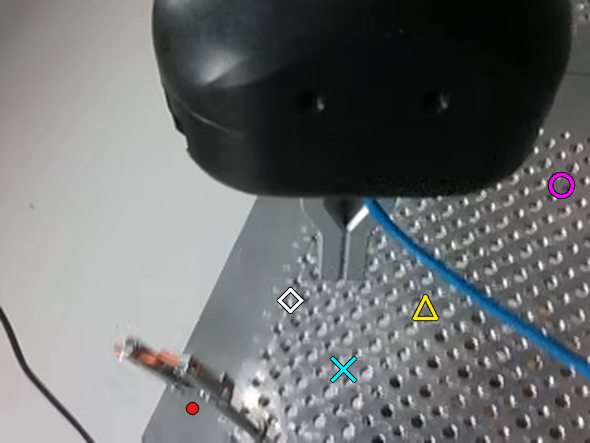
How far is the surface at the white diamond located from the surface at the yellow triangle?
Approximately 3.8 inches

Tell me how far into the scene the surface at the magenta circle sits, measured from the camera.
Approximately 16.6 inches

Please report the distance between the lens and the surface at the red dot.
Approximately 15.1 inches

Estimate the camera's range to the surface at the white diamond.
Approximately 16.2 inches

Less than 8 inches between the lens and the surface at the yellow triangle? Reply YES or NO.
NO

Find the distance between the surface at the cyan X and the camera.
Approximately 14.9 inches

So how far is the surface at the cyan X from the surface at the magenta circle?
Approximately 8.4 inches

